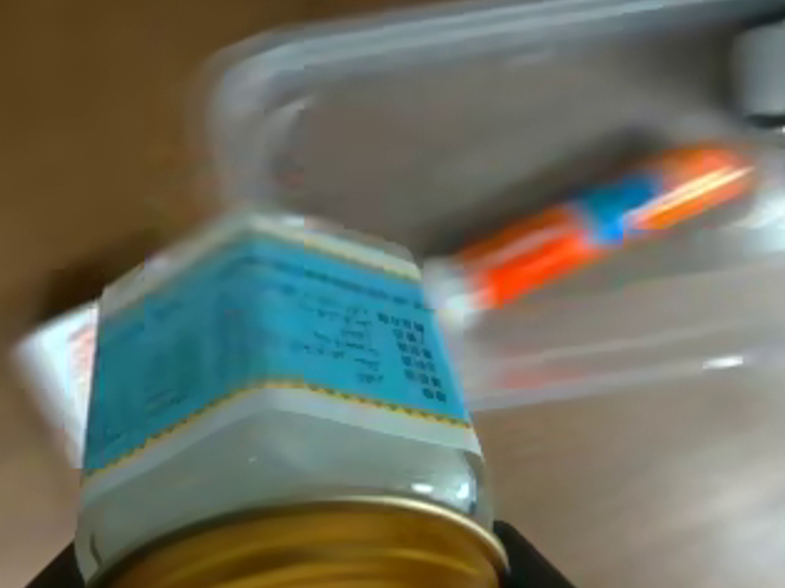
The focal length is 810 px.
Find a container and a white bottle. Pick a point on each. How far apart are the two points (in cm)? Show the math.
Container: at (417, 120), depth: about 35.7 cm
White bottle: at (280, 399), depth: about 7.4 cm
Gap across the image: about 9.6 cm
Depth gap = 35.7 - 7.4 = 28.3 cm
Distance = sqrt(gap across the image^2 + depth gap^2) = sqrt(9.6^2 + 28.3^2) = 29.9 cm
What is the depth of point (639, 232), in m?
0.373
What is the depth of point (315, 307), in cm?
8.7
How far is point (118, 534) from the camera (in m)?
0.074
